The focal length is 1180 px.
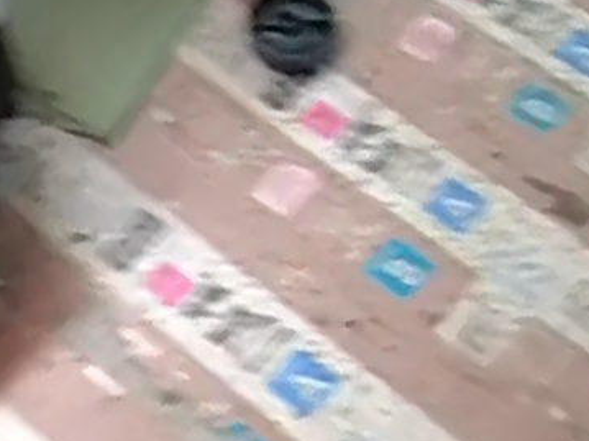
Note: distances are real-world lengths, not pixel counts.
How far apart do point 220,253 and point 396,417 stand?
9.0 cm

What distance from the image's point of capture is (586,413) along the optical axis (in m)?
0.432

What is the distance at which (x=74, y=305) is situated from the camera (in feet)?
1.429

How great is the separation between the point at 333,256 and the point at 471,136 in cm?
7.9

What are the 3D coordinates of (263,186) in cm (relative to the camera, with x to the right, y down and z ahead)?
(-1.3, -1.4, 46.6)

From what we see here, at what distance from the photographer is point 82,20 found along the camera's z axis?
0.482 metres

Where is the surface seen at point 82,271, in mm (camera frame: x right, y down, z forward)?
(-80, 19, 443)

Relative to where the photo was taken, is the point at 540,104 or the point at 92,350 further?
the point at 540,104

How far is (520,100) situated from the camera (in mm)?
488

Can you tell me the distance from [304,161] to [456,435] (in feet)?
0.399

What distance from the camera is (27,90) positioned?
18.35 inches

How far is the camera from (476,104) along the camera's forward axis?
0.485m

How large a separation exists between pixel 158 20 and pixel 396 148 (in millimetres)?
115

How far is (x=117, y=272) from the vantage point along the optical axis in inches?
17.49

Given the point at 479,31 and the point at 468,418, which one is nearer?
the point at 468,418

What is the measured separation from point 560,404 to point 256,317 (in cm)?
11.3

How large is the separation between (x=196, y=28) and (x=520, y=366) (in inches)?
7.51

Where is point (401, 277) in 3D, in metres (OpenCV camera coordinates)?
(0.040, 0.021, 0.450)

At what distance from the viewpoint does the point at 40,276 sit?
0.441 m

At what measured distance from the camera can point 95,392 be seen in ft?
1.388
